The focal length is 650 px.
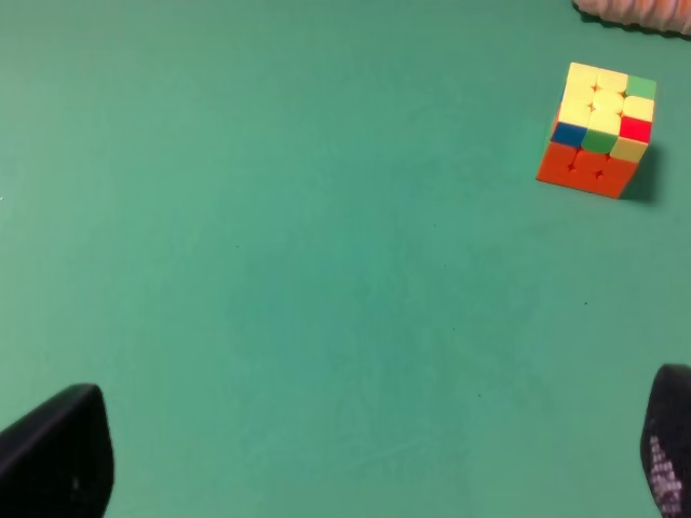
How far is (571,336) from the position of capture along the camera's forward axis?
384mm

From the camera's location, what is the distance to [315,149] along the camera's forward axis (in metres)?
0.451

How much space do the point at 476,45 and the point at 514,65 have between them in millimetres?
33

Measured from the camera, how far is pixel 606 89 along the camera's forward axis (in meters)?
0.409

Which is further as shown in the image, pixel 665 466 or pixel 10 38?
pixel 10 38

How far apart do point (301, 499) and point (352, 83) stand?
0.962 ft

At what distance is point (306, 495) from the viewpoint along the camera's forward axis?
0.337m

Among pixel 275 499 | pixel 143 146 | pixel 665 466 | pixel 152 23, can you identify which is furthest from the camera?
pixel 152 23

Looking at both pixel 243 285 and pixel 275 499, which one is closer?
pixel 275 499

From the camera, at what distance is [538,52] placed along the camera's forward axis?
50.1 cm

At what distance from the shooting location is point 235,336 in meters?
0.380

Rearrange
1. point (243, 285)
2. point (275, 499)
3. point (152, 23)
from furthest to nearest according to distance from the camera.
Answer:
1. point (152, 23)
2. point (243, 285)
3. point (275, 499)

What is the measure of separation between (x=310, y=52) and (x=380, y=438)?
29.7 centimetres

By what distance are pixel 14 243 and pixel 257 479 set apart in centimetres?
21.4

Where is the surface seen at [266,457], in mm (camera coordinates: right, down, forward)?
(-45, 102, 346)

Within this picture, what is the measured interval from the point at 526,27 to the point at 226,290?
1.036ft

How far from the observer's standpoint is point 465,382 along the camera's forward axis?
0.368 meters

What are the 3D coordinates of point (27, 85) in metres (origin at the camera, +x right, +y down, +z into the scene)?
(-0.233, -0.128, 0.475)

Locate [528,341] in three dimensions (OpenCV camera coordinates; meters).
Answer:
(0.103, 0.046, 0.381)

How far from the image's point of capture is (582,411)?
36.2 centimetres

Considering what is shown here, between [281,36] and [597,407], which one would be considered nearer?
[597,407]

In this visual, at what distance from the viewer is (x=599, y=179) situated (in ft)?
1.387

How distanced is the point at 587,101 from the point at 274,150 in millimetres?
203
